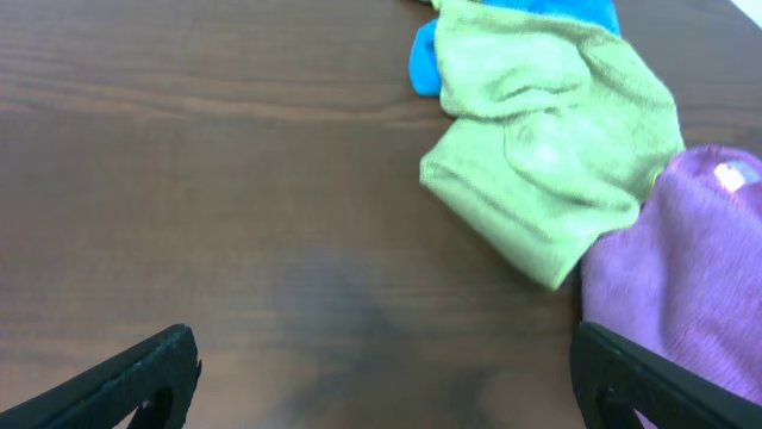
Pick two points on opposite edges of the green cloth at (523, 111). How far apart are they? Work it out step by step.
Actual size ≈ 18.6 cm
Edge pixels: (436, 34), (637, 213)
Apparent size = √((637 − 436)² + (213 − 34)²) = 269 px
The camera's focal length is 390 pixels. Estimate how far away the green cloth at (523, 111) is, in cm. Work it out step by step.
Depth = focal length × actual size / apparent size = 390 × 18.6 / 269 = 27.0 cm
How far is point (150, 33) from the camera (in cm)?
33.0
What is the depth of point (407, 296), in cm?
22.5
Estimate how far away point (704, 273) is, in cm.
17.5
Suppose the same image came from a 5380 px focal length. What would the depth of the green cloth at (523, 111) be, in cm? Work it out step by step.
Depth = focal length × actual size / apparent size = 5380 × 18.6 / 269 = 372.0 cm
